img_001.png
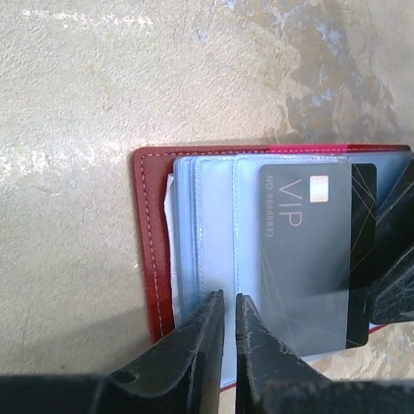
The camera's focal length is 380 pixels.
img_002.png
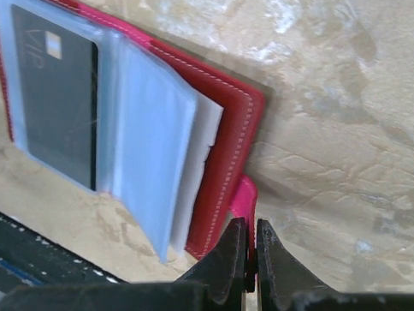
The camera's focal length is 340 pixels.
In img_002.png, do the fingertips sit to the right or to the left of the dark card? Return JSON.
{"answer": "right"}
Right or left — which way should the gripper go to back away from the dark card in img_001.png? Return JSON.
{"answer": "left"}
